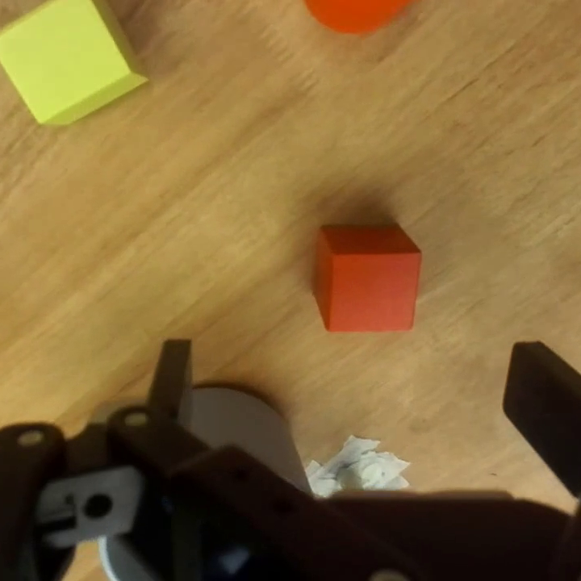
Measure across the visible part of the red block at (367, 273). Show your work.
Physical span ≈ 4.1 cm
Edge pixels: (367, 225), (367, 332)
Span in the image = 332 - 225 = 107 px
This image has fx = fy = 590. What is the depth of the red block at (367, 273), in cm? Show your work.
Distance from the camera = focal length · physical span / span in the image = 590 · 4.1 / 107 = 22.6 cm
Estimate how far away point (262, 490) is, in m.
0.088
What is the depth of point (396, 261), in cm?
21.0
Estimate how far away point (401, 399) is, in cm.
27.0
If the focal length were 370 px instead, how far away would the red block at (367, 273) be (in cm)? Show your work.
Distance from the camera = focal length · physical span / span in the image = 370 · 4.1 / 107 = 14.2 cm
